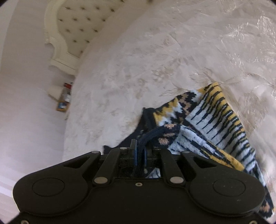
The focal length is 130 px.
deeper of pixel (78, 132) and the small knitted sweater @ (212, 120) ... Pixel (78, 132).
pixel (73, 177) z distance from camera ... 5.4 cm.
pixel (113, 145) depth from viewpoint ... 30.1 cm.
estimated depth of pixel (96, 215) ... 3.4 cm.
viewer distance to pixel (199, 163) ... 7.4 cm.
